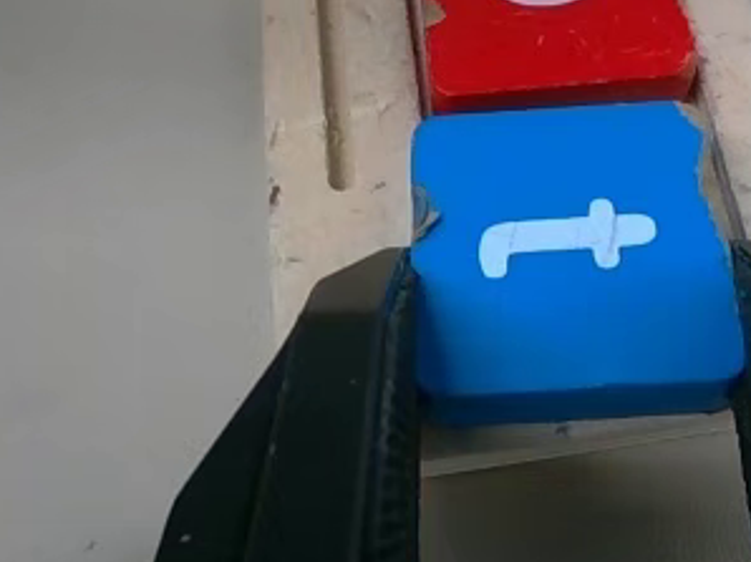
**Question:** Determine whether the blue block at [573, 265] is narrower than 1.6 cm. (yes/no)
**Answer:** no

